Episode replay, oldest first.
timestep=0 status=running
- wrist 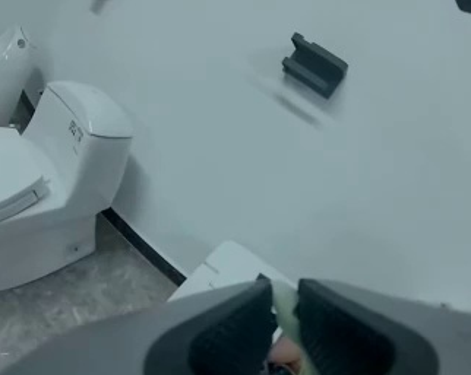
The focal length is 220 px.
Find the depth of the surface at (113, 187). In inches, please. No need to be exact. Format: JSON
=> {"estimate_in": 31}
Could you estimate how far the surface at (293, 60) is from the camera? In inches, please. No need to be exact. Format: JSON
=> {"estimate_in": 21}
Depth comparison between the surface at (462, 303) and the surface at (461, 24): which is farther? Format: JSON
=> {"estimate": "surface at (462, 303)"}
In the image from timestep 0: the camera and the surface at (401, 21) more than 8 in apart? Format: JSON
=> {"estimate": true}
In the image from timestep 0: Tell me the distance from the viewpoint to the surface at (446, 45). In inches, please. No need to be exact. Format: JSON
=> {"estimate_in": 15}
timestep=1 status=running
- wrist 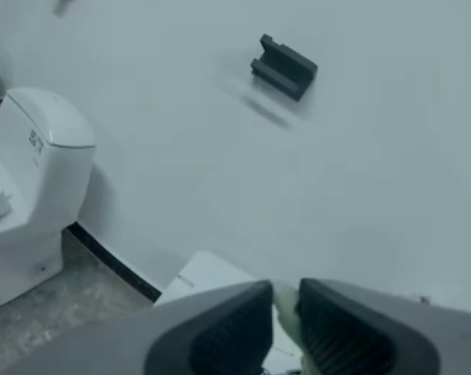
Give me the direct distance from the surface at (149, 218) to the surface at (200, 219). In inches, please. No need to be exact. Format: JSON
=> {"estimate_in": 8}
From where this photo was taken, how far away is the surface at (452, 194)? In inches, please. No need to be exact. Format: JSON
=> {"estimate_in": 20}
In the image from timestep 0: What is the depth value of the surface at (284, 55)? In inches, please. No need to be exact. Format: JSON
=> {"estimate_in": 24}
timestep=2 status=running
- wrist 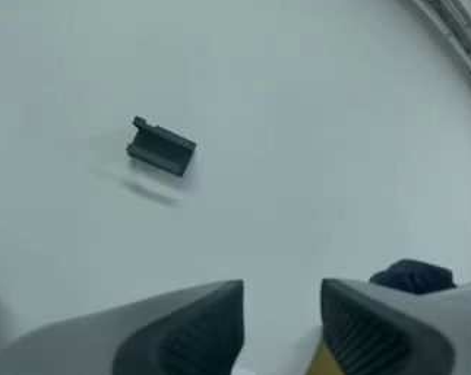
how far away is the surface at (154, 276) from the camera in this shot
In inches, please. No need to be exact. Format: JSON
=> {"estimate_in": 26}
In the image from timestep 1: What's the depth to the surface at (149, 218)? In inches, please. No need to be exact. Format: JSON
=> {"estimate_in": 33}
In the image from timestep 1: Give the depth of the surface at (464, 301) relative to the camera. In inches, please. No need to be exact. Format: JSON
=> {"estimate_in": 21}
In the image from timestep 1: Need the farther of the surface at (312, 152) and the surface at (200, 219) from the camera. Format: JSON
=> {"estimate": "surface at (200, 219)"}
